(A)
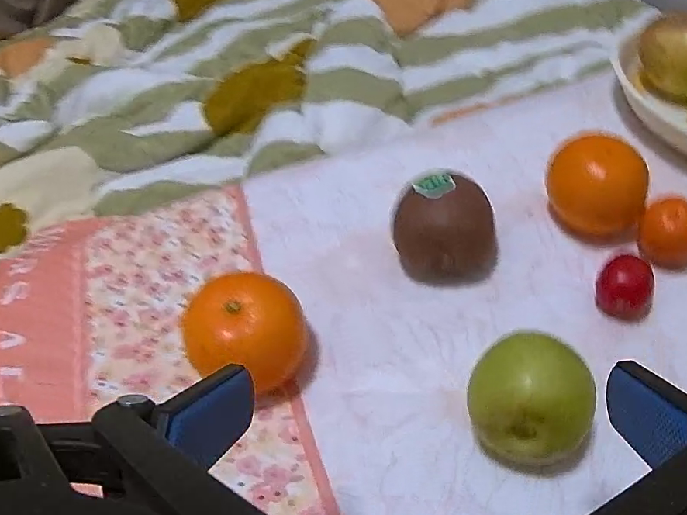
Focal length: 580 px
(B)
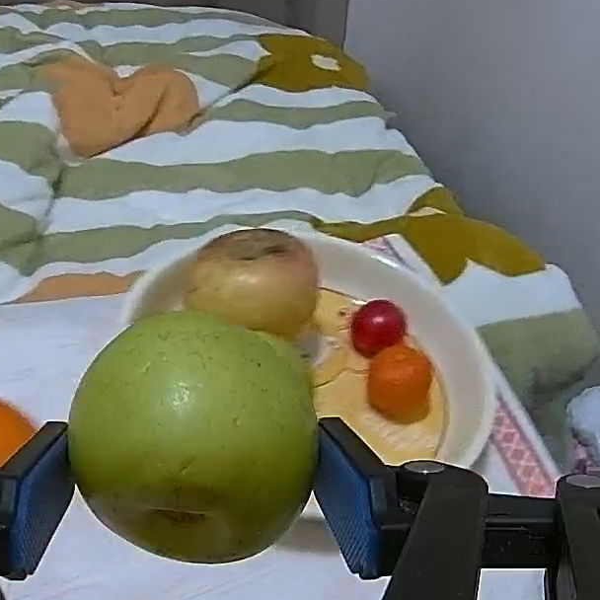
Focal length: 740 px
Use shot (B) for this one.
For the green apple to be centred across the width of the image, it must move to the right.
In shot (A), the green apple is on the right.
